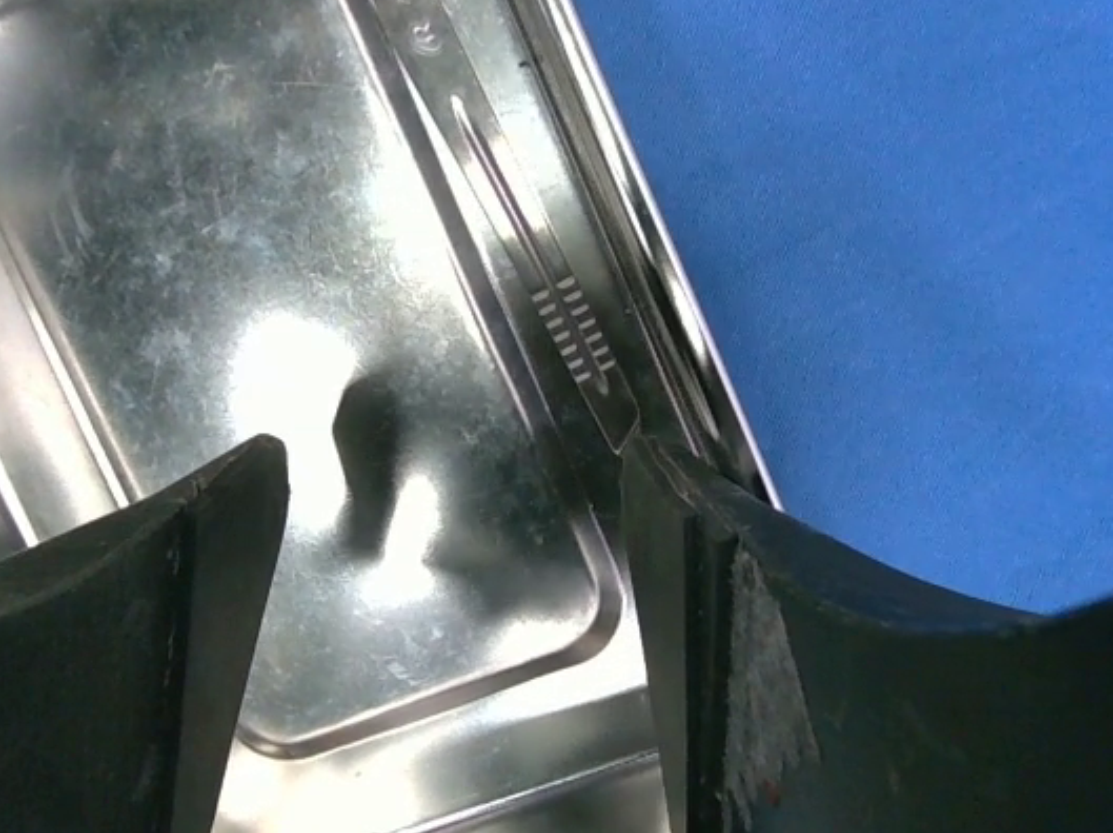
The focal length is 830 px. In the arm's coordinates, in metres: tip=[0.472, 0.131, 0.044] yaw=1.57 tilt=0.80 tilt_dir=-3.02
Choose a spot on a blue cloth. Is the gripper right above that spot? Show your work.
Blue cloth: at (886, 55)
Where the gripper would land: (468, 430)
Error right in the picture ~ 0.078 m
Error up in the picture ~ 0.071 m
Picture right, in the arm's axes = (cos(yaw), sin(yaw)) = (cos(1.57), sin(1.57)) = (0.001, 1.000)
Picture up, in the arm's axes = (-sin(yaw), cos(yaw)) = (-1.000, 0.001)
Move = error right * picture right + error up * picture up = 0.078 * (0.001, 1.000) + 0.071 * (-1.000, 0.001) = (-0.071, 0.078) m
Target = tip + move = (0.472, 0.131) + (-0.071, 0.078) = (0.401, 0.209) m
Distance to move = sqrt((-0.071)**2 + 0.078**2) = 0.105 m
Lined up (within 0.02 m)? 0.105 >= 0.02, so no
